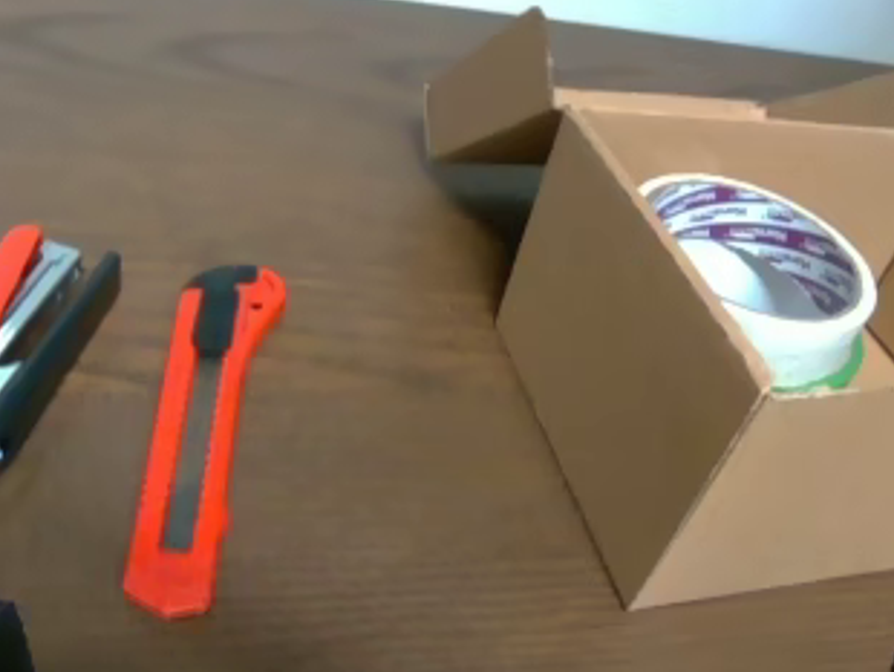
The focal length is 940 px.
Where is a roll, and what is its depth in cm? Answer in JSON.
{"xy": [782, 266], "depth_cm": 32.1}
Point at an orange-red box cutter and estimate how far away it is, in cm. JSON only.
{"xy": [232, 298], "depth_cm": 34.1}
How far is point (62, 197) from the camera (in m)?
0.375
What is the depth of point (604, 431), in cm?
29.7
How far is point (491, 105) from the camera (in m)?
0.367
